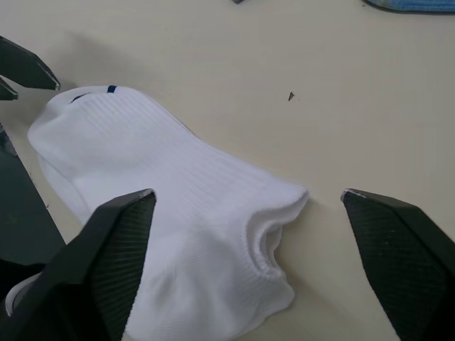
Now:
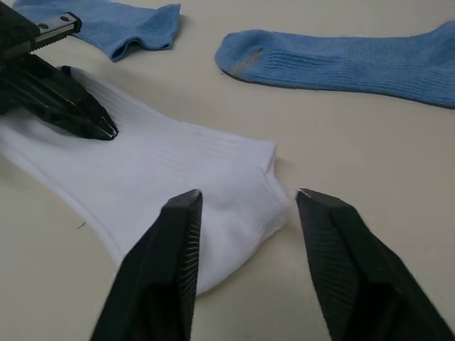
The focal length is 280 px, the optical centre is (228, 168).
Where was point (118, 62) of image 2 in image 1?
[240, 4]
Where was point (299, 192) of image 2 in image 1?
on the gripper
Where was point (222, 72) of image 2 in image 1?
[365, 4]
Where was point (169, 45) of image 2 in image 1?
out of view
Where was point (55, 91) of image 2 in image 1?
moved
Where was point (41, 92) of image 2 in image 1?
moved
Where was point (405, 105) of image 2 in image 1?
out of view
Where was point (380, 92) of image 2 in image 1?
out of view
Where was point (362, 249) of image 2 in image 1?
on the gripper
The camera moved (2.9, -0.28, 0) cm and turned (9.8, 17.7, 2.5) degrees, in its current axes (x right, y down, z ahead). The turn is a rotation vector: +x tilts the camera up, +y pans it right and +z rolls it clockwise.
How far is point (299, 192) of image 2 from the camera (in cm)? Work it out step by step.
In image 1: it moves with the camera, so can't triangulate
Depth: about 10.2 cm
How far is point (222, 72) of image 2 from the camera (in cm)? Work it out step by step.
In image 1: (365, 4)
Lens distortion: small
Corrected for the turn = (365, 4) rotated by (-9.8, -17.7, -2.5) degrees = (258, 71)
Parallax in x = 258 - 222 = 36 px
Pixels from centre = 258 - 228 = 30 px
Depth = (focal length * move right - pixels from centre * move ahead) / parallax = (280 * 2.9 - 30 * 0) / 36 = (812 - 0) / 36 = 812 / 36 = 22.6 cm
